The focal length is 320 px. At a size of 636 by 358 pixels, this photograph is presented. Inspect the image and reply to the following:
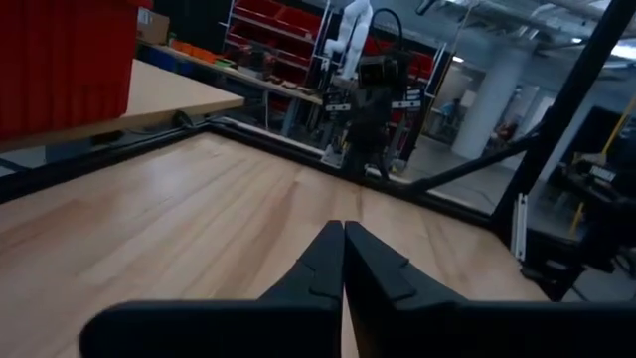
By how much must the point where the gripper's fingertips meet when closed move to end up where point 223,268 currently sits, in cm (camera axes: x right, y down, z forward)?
(-11.7, 7.6, 24.3)

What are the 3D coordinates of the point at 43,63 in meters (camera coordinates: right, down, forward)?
(-0.331, -0.142, 0.379)

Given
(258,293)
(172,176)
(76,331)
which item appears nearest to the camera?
(76,331)

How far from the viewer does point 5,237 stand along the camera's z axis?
11.79 inches

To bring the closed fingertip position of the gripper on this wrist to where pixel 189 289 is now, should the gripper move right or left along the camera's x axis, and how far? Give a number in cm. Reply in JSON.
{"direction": "left", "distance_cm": 13.8}

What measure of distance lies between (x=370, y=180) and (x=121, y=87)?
0.530 metres

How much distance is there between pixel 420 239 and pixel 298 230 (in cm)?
24.5

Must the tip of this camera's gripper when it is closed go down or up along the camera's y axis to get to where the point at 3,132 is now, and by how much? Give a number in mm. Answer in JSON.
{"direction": "up", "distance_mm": 76}

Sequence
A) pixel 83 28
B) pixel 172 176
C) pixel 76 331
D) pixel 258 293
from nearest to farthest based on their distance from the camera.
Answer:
pixel 76 331
pixel 258 293
pixel 83 28
pixel 172 176

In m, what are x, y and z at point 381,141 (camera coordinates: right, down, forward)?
(0.137, -0.092, 0.729)

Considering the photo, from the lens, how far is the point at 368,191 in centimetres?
75.4

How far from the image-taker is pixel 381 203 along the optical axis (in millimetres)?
702

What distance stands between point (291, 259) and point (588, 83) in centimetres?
69.8

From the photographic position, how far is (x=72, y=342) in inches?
9.09

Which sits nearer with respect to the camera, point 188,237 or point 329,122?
point 188,237

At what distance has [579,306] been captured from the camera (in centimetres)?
3.6

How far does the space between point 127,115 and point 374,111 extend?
448 millimetres

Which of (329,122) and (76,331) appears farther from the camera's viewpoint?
(329,122)

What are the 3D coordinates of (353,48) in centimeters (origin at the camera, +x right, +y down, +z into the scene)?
(31.5, -129.1, 309.2)

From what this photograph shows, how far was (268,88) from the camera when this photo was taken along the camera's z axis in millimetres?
3282

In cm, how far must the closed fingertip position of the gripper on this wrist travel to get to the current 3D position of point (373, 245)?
2.4

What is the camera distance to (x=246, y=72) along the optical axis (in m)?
3.455

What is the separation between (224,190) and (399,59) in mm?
395

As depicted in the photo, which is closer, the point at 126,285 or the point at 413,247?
the point at 126,285

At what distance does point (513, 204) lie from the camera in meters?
0.732

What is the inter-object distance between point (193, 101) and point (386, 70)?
53.8 centimetres

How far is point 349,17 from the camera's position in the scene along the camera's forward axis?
10.229ft
